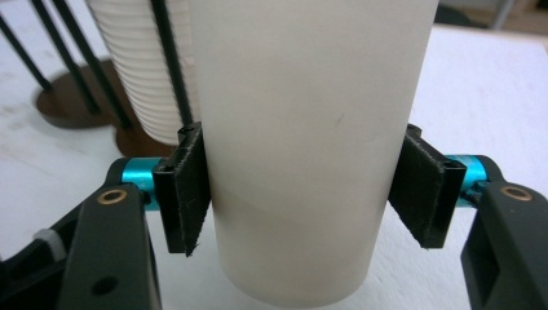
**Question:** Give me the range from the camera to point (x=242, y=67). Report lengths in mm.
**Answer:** 59 millimetres.

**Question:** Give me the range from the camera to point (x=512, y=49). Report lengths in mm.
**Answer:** 288 millimetres.

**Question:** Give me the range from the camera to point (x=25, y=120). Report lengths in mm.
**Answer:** 217 millimetres.

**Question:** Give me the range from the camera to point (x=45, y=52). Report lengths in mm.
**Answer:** 312 millimetres.

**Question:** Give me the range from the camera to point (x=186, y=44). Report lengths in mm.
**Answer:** 136 millimetres.

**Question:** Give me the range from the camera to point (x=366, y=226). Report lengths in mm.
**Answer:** 83 millimetres.

